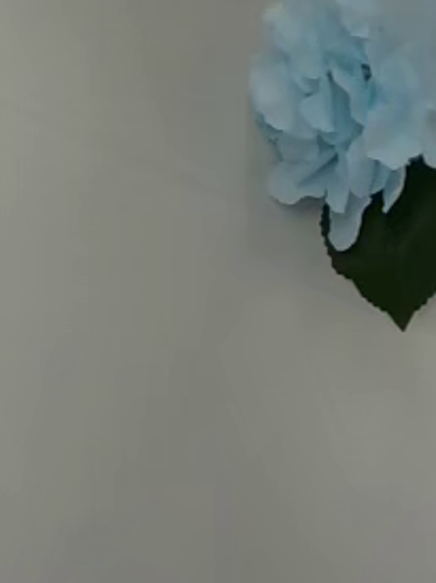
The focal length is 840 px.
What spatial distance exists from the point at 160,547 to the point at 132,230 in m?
0.146

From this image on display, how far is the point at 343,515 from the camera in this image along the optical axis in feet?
1.241

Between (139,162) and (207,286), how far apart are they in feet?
0.244

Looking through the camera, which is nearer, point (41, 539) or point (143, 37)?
point (41, 539)

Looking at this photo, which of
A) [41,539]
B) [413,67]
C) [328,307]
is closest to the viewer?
[41,539]

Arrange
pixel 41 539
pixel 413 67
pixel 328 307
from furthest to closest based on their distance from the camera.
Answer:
1. pixel 328 307
2. pixel 413 67
3. pixel 41 539

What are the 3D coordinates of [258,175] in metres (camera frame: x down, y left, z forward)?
(-0.062, -0.021, 0.443)

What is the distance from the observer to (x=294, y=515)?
0.371m

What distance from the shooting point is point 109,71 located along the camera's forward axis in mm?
441

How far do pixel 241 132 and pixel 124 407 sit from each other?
0.170 m

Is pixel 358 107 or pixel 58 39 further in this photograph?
pixel 58 39

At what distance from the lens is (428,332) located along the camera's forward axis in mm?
435

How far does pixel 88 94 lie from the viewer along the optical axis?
43.0cm

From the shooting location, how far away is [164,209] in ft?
1.362

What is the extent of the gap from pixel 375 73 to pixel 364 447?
172mm

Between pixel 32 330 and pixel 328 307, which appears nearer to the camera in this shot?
pixel 32 330

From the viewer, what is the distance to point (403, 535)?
383mm

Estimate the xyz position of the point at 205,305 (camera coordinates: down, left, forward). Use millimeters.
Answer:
(6, 6, 400)

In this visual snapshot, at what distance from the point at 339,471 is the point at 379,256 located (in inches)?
4.21

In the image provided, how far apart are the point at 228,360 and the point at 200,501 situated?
0.215 feet

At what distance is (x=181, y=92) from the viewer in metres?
0.450

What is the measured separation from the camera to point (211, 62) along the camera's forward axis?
1.533 ft

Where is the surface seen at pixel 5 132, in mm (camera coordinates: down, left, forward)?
(-79, 105, 404)
